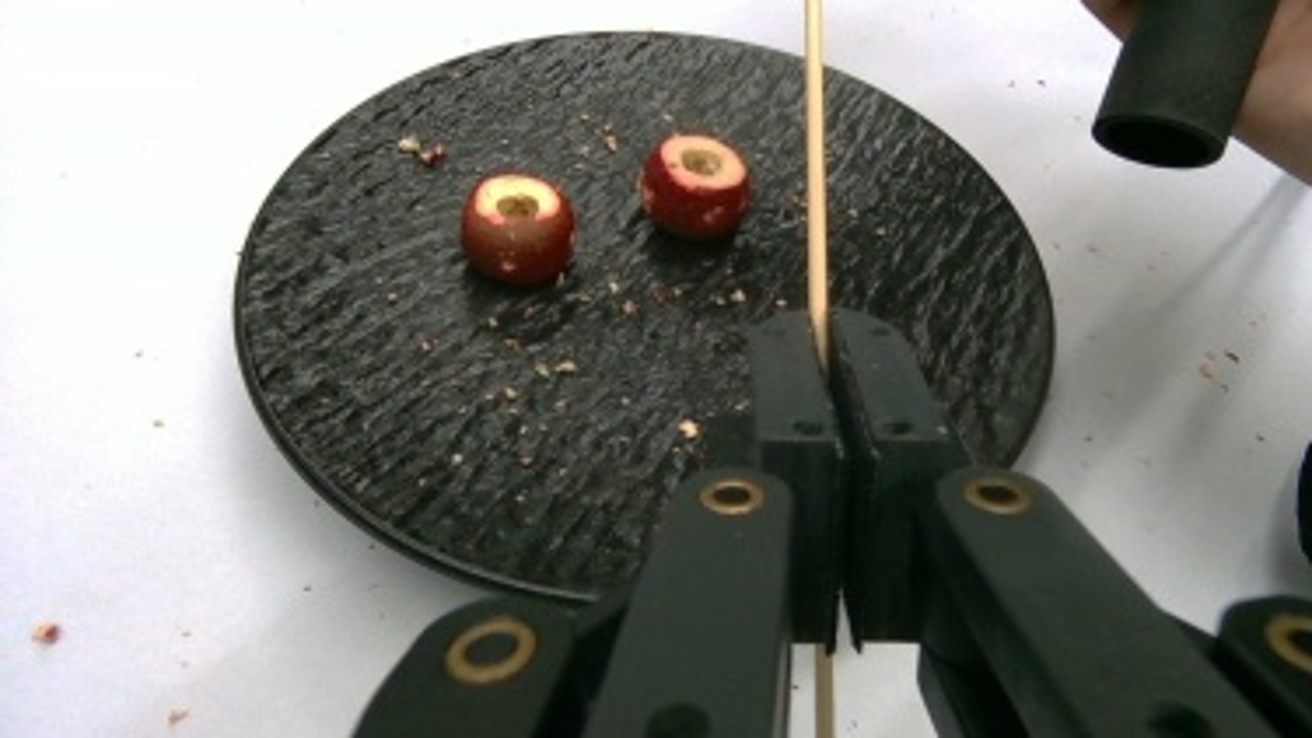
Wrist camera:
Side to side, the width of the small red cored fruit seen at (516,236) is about 28mm.
